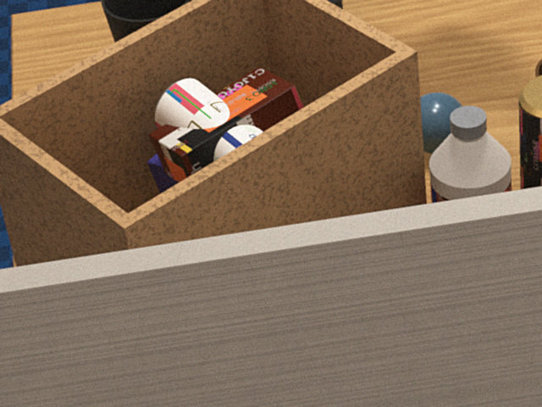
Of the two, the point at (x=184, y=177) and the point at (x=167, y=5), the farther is the point at (x=167, y=5).
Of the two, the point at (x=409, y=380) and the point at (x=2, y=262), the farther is the point at (x=2, y=262).
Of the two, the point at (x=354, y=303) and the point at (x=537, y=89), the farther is the point at (x=537, y=89).
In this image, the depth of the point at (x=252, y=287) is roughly 1.04 meters.
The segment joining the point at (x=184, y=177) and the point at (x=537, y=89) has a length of 0.32 meters.
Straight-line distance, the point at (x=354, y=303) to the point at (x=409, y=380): 0.07 meters.
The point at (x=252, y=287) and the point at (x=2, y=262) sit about 2.08 meters from each other.
